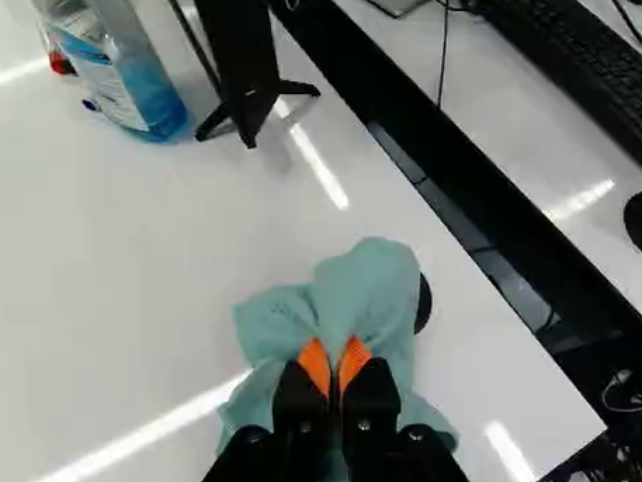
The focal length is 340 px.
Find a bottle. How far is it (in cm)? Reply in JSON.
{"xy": [86, 10], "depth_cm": 26.7}
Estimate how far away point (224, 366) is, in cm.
28.4
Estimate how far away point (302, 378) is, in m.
0.135
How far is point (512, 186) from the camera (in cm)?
34.5
